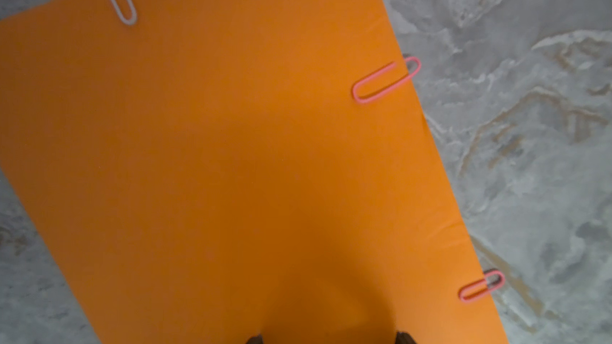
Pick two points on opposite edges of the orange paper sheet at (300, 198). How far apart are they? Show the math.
Actual size ≈ 14.6 cm
Opposite edges: (69, 284), (435, 148)
Size in the image = √((435 − 69)² + (284 − 148)²) = 390 px
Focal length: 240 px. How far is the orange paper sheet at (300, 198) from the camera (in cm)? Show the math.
Depth = focal length × actual size ÷ size in the image = 240 × 14.6 ÷ 390 = 9.0 cm
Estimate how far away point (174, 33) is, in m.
0.09
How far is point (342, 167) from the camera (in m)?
0.09
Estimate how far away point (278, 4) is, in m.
0.09
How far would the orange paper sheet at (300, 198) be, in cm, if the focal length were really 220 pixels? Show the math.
Depth = focal length × actual size ÷ size in the image = 220 × 14.6 ÷ 390 = 8.2 cm
